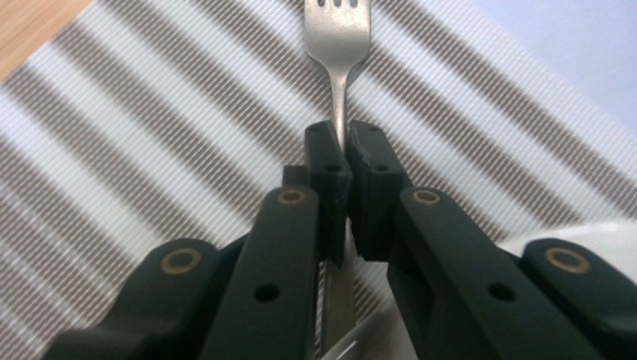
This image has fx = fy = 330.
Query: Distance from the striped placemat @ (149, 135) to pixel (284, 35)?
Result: The distance is about 0.059 meters.
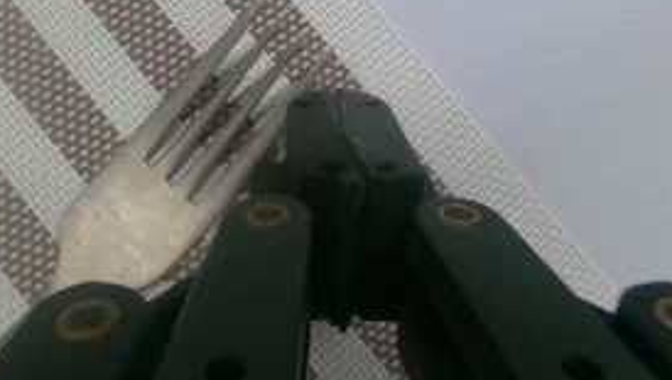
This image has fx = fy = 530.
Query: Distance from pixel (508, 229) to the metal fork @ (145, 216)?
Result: The distance is about 0.067 meters.
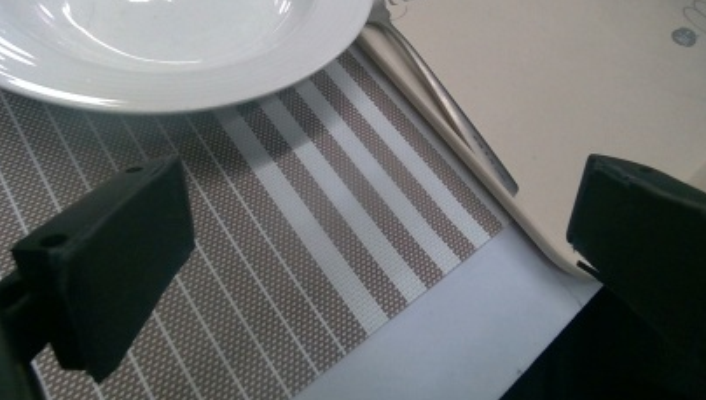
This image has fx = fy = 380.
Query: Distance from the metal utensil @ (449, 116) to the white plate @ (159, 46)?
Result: The distance is about 0.158 meters.
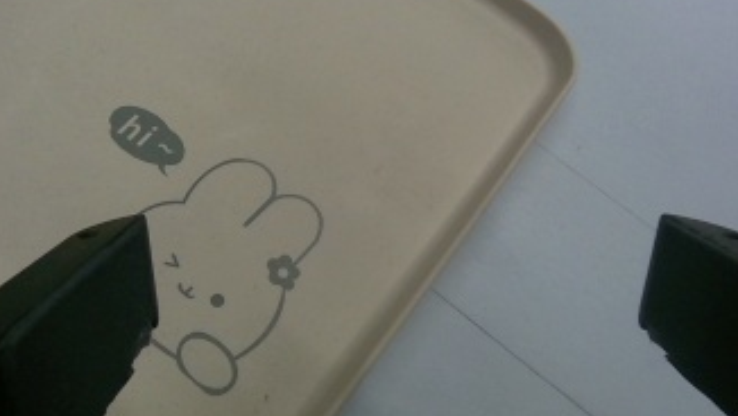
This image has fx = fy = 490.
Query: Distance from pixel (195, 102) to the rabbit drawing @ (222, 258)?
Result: The distance is about 0.066 meters.
